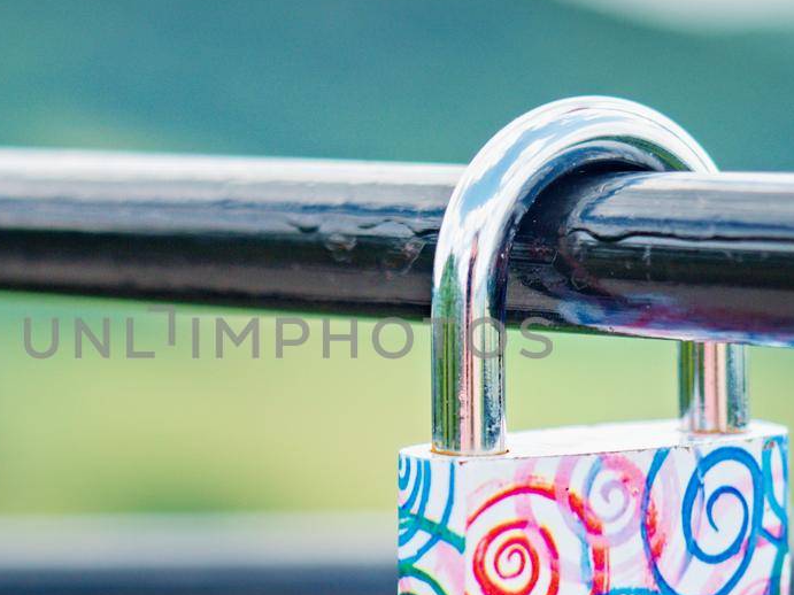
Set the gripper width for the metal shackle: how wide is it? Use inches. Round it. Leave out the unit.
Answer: 1
